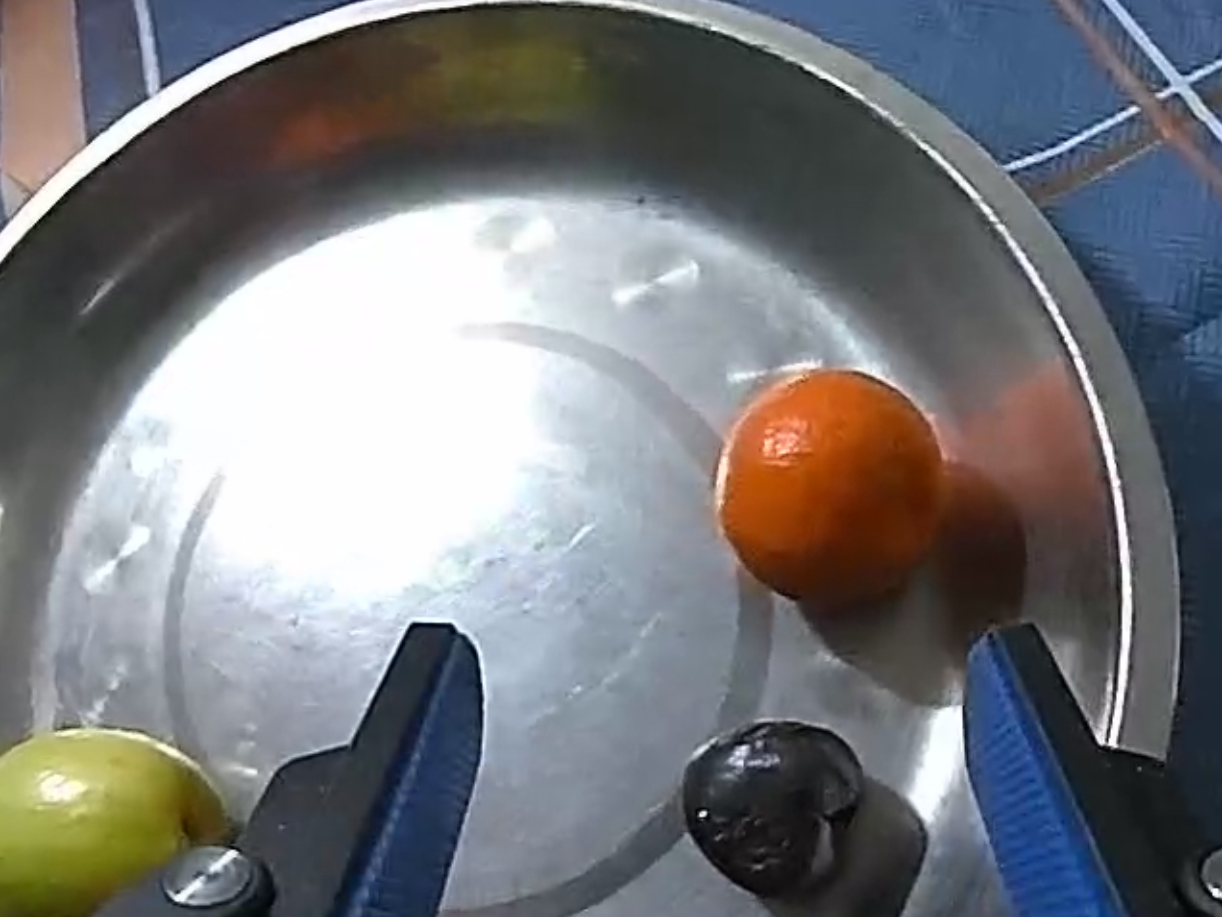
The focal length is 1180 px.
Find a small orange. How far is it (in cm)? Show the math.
Location: (830, 473)
Edge pixels: (829, 370), (829, 606)
Apparent size = 606 − 370 = 236 px
Real size ≈ 3.6 cm
Depth = focal length × real size ÷ apparent size = 1180 × 3.6 ÷ 236 = 18.0 cm
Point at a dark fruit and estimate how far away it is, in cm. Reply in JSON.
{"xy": [767, 794], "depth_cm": 16.2}
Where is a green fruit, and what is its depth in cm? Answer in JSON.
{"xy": [62, 821], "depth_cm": 15.3}
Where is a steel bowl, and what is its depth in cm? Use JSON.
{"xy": [414, 308], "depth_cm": 22.8}
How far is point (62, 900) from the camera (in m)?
0.15
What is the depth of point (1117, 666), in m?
0.15
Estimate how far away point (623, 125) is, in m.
0.23
